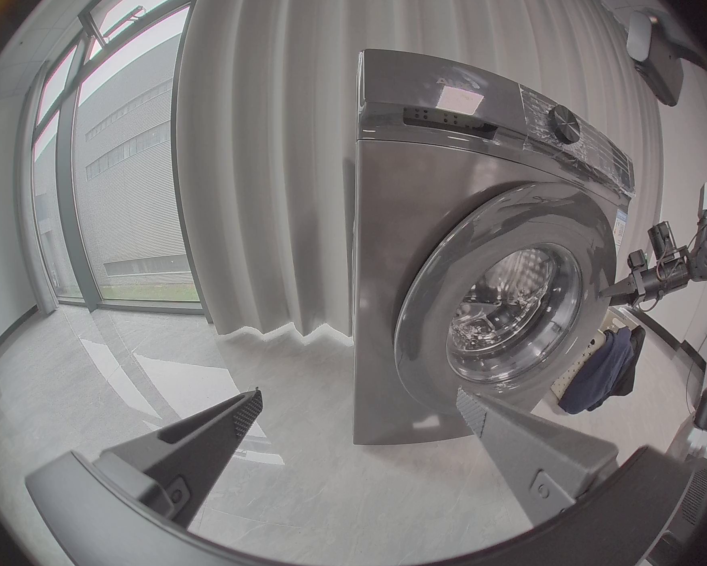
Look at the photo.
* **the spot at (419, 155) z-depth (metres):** 0.213
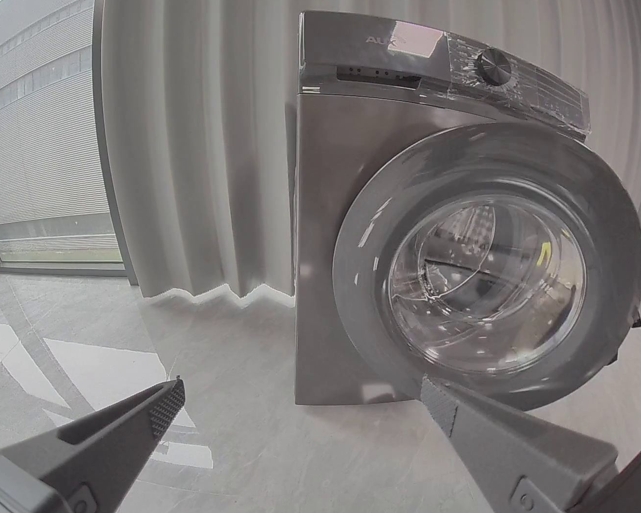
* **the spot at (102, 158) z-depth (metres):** 0.763
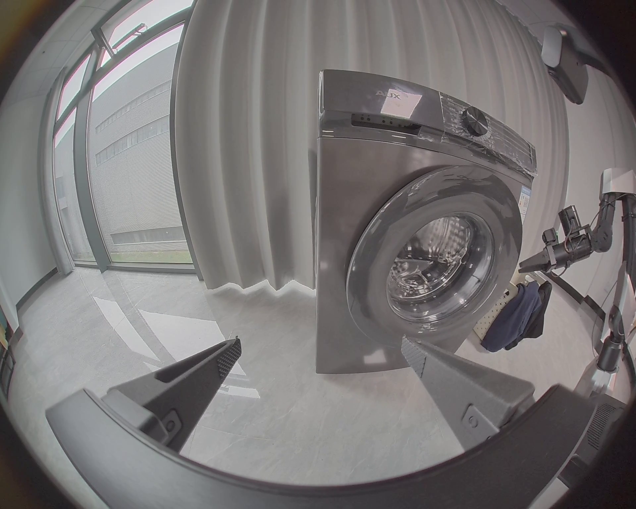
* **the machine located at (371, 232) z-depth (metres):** 0.273
